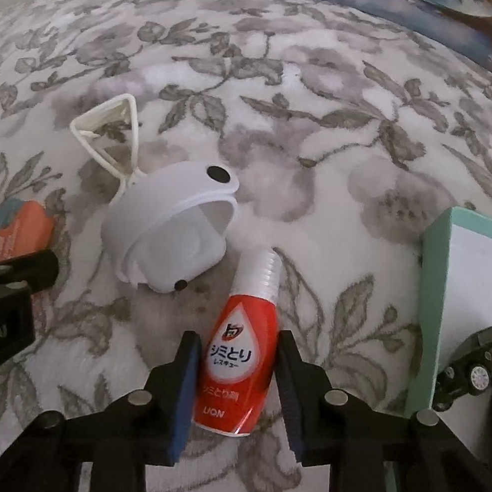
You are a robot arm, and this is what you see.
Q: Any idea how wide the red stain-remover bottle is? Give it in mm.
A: 24 mm
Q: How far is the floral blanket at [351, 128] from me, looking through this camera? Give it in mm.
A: 168 mm
